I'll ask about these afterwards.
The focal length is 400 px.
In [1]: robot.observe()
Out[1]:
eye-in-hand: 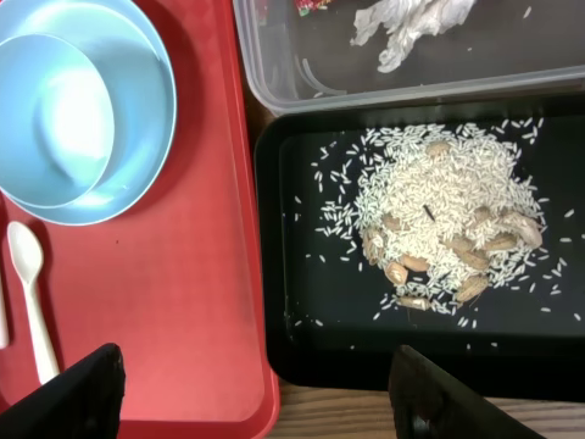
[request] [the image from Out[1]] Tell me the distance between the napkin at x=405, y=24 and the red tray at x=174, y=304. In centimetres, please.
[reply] Around 26.2 cm.
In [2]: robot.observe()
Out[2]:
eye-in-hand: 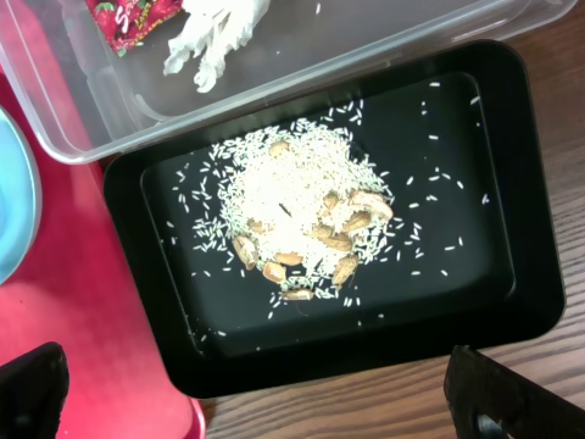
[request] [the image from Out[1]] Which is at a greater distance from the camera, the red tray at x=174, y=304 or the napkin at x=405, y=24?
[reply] The red tray, by depth.
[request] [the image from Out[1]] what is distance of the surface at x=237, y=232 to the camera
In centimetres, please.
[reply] The surface at x=237, y=232 sits about 30.4 cm away.
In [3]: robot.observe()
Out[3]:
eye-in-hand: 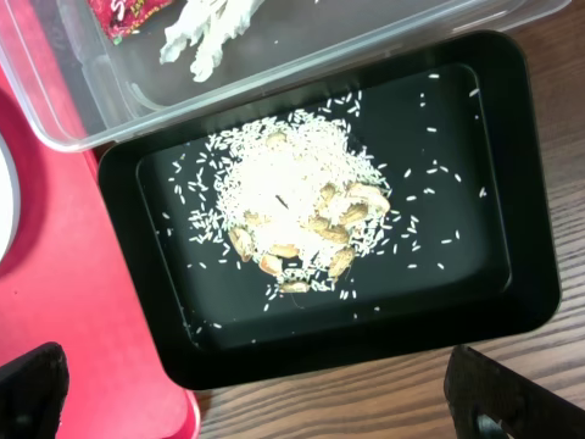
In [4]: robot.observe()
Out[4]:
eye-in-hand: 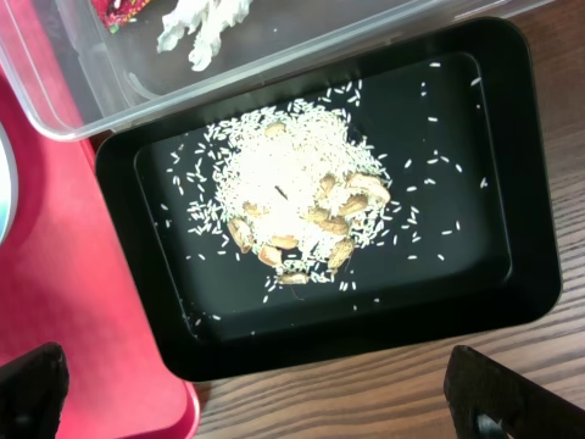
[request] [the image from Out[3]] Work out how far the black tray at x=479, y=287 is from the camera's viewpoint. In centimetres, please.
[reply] Approximately 29.6 cm.
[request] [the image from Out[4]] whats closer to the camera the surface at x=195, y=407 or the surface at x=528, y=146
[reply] The surface at x=528, y=146 sits closer.
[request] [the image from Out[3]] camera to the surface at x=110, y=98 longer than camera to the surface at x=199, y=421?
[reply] No
